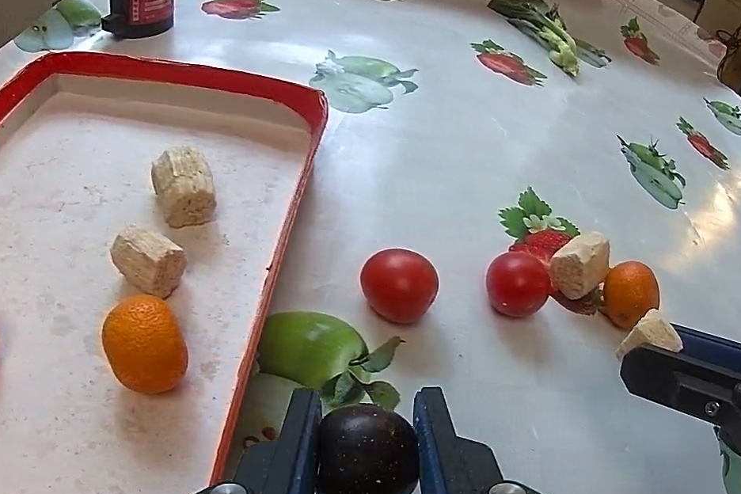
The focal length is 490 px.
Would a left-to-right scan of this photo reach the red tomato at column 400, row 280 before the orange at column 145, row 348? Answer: no
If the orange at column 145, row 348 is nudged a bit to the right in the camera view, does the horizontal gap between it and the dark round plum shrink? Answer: yes
